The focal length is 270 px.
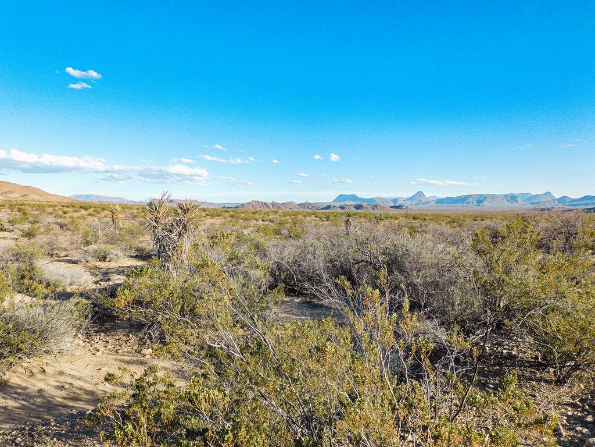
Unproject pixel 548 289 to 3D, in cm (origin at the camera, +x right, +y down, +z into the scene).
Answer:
(449, 118, 483)

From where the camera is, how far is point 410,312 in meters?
7.91

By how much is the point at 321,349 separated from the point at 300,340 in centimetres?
53

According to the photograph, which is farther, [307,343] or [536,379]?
[536,379]

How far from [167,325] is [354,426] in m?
2.59

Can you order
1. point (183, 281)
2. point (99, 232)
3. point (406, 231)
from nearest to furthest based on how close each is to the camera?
point (183, 281) < point (406, 231) < point (99, 232)

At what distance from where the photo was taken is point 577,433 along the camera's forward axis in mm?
3781

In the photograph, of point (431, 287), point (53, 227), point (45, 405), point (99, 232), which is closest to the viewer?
point (45, 405)

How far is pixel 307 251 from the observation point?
11.7 meters

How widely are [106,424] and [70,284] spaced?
8.12 meters

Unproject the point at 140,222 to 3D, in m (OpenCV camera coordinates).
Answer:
(-15.12, -0.14, 26.09)

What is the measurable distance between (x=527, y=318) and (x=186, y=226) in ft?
30.2

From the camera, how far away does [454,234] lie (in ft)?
51.7

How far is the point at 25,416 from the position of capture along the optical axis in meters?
4.27

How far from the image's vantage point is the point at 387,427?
2.21 m

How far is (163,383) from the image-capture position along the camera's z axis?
3.13m

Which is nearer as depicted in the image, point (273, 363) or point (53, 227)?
point (273, 363)

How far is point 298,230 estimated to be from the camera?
18.8m

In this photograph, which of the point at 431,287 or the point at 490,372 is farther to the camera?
the point at 431,287

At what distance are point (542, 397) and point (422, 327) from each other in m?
2.08

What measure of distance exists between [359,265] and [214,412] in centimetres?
794

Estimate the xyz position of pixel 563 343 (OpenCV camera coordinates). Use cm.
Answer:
(452, 204, 459)

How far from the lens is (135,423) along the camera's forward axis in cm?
255
